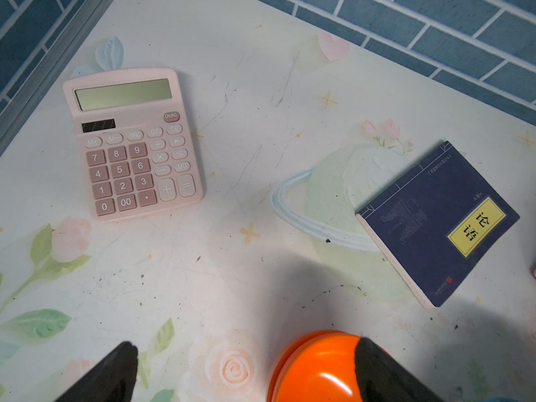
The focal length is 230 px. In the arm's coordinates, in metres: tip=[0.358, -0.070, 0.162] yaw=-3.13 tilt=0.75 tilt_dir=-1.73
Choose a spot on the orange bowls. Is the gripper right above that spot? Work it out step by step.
Orange bowls: pixel (313, 369)
Going straight down, the gripper lands at: (223, 301)
Error right in the image ≈ 0.079 m
Error up in the image ≈ -0.052 m
Image right, in the arm's axes = (cos(yaw), sin(yaw)) = (cos(-3.13), sin(-3.13)) = (-1.000, -0.012)
Image up, in the arm's axes = (-sin(yaw), cos(yaw)) = (0.012, -1.000)
Move = error right · image right + error up · image up = 0.079 · (-1.000, -0.012) + (-0.052) · (0.012, -1.000) = (-0.080, 0.051) m
New position = tip + move = (0.358, -0.070) + (-0.080, 0.051) = (0.278, -0.019) m
Distance to move = √((-0.080)² + 0.051²) = 0.095 m
Lined up (within 0.02 m)? 0.095 ≥ 0.02, so no
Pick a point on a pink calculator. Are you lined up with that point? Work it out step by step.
Pink calculator: pixel (132, 142)
Going straight down, the gripper lands at: (223, 301)
Error right in the image ≈ -0.105 m
Error up in the image ≈ 0.154 m
Image right, in the arm's axes = (cos(yaw), sin(yaw)) = (cos(-3.13), sin(-3.13)) = (-1.000, -0.012)
Image up, in the arm's axes = (-sin(yaw), cos(yaw)) = (0.012, -1.000)
Move = error right · image right + error up · image up = -0.105 · (-1.000, -0.012) + 0.154 · (0.012, -1.000) = (0.107, -0.153) m
New position = tip + move = (0.358, -0.070) + (0.107, -0.153) = (0.465, -0.223) m
Distance to move = √(0.107² + (-0.153)²) = 0.187 m
Lined up (within 0.02 m)? 0.187 ≥ 0.02, so no
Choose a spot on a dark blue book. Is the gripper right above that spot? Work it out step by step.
Dark blue book: pixel (438, 223)
Going straight down, the gripper lands at: (223, 301)
Error right in the image ≈ 0.264 m
Error up in the image ≈ 0.084 m
Image right, in the arm's axes = (cos(yaw), sin(yaw)) = (cos(-3.13), sin(-3.13)) = (-1.000, -0.012)
Image up, in the arm's axes = (-sin(yaw), cos(yaw)) = (0.012, -1.000)
Move = error right · image right + error up · image up = 0.264 · (-1.000, -0.012) + 0.084 · (0.012, -1.000) = (-0.263, -0.087) m
New position = tip + move = (0.358, -0.070) + (-0.263, -0.087) = (0.095, -0.157) m
Distance to move = √((-0.263)² + (-0.087)²) = 0.277 m
Lined up (within 0.02 m)? 0.277 ≥ 0.02, so no
